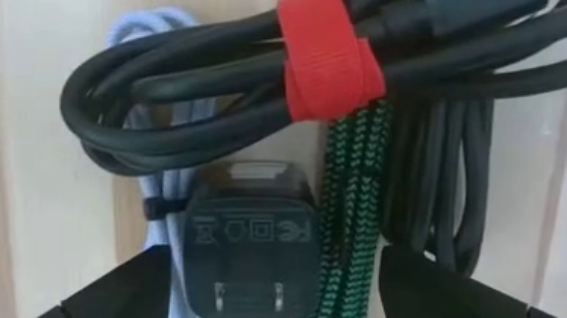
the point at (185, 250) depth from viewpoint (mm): 107
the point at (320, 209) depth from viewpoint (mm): 141
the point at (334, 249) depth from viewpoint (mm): 139
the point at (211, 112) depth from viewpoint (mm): 115
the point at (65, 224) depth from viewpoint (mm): 149
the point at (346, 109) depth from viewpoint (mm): 102
